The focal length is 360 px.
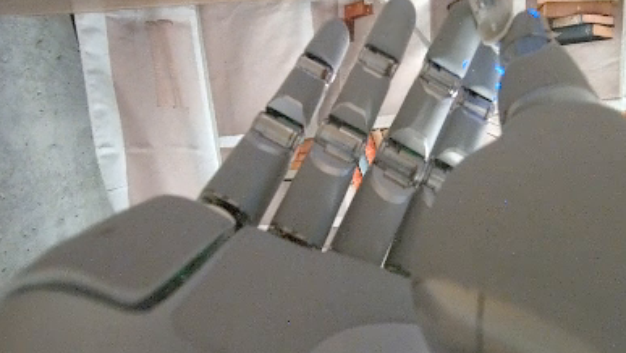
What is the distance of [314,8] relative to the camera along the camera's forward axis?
571 millimetres

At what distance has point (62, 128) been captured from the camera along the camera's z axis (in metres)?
0.720

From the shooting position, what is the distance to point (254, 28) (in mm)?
596

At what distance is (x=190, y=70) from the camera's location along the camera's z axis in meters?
0.630

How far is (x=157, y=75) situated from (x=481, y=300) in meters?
0.675

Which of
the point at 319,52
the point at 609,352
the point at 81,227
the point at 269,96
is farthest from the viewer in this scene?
the point at 81,227

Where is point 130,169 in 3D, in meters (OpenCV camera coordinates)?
(-0.291, -0.012, 0.655)

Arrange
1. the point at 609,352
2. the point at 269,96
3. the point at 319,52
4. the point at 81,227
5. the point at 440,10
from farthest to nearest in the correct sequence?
the point at 81,227, the point at 269,96, the point at 440,10, the point at 319,52, the point at 609,352

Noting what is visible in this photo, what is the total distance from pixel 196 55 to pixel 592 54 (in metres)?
0.635

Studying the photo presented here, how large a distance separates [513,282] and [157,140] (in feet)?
2.256

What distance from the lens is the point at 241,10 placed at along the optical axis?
0.594m

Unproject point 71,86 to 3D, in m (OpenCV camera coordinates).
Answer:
(-0.426, -0.152, 0.738)

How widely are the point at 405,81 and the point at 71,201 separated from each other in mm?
624

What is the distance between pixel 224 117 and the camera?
639mm

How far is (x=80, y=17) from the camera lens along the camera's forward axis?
627 mm

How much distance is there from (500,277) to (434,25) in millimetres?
572

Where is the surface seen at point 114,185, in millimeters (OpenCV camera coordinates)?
(-311, 12, 648)

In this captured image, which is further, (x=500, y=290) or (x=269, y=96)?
(x=269, y=96)

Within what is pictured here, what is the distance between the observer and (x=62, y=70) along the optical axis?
72.1cm

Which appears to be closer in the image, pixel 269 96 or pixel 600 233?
pixel 600 233

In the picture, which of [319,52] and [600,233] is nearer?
[600,233]

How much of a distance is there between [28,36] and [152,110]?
21.6 centimetres

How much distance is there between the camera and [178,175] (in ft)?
2.215
